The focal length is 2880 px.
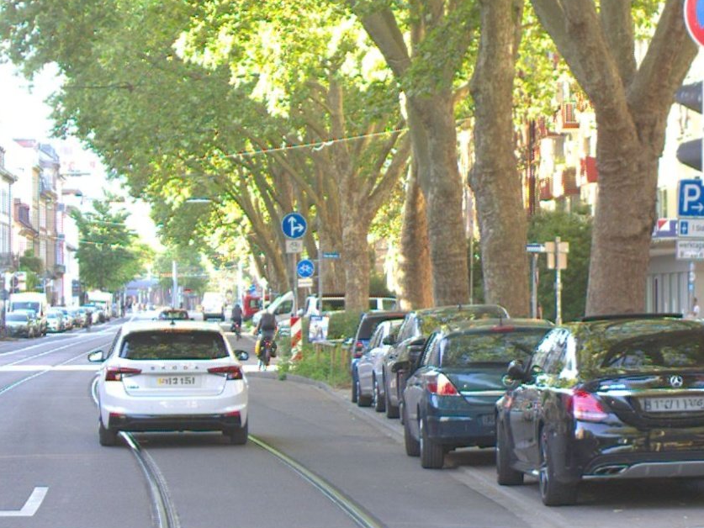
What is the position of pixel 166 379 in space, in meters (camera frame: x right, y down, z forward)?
(-2.06, 1.28, 32.02)

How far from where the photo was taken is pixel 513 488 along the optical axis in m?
25.2

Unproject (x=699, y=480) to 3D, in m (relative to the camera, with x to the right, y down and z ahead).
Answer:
(2.66, 1.65, 22.12)

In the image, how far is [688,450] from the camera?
2155 cm

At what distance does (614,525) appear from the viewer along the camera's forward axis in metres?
20.4

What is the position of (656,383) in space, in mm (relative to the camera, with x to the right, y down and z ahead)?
(2272, 888, 21585)

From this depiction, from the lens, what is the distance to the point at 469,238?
61.4 metres

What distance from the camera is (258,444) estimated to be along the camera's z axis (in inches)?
1267

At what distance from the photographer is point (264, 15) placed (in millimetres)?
67500

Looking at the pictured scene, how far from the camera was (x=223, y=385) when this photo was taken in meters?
31.9

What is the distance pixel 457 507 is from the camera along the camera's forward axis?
22.5 meters

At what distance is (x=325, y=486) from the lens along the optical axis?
25.3m

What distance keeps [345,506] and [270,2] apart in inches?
1729
